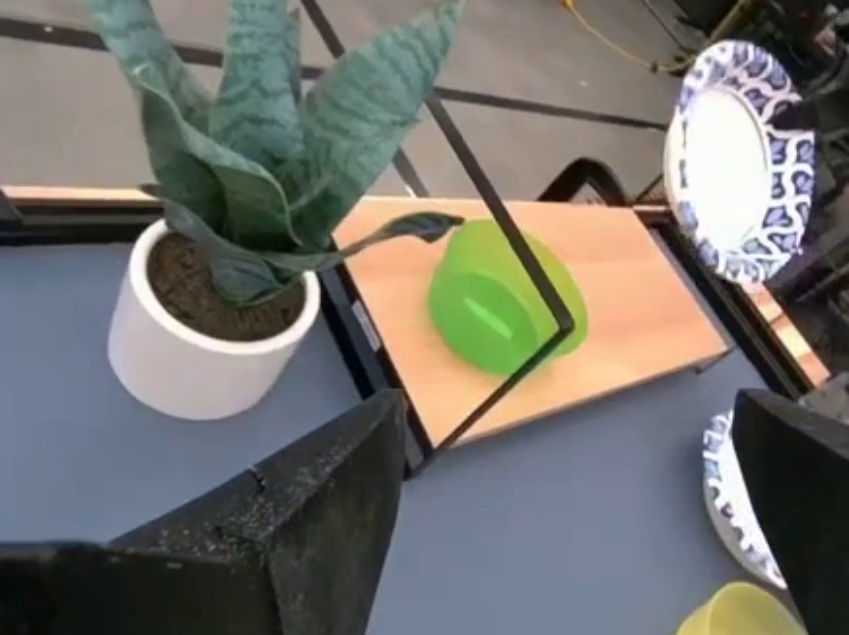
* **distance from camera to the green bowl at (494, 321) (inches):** 16.1
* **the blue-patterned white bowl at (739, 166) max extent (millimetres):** 196
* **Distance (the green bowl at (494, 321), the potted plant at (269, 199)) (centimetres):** 19.2
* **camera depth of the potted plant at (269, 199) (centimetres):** 24.1
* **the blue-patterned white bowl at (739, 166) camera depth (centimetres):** 53.8
